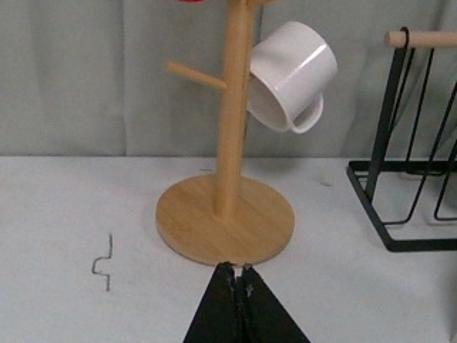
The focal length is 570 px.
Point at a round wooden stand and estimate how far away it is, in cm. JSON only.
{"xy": [247, 238], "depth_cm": 49.7}
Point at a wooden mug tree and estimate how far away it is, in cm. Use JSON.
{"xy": [224, 217], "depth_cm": 51.6}
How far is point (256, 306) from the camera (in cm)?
8.5
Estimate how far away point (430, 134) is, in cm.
58.7
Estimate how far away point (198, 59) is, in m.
0.539
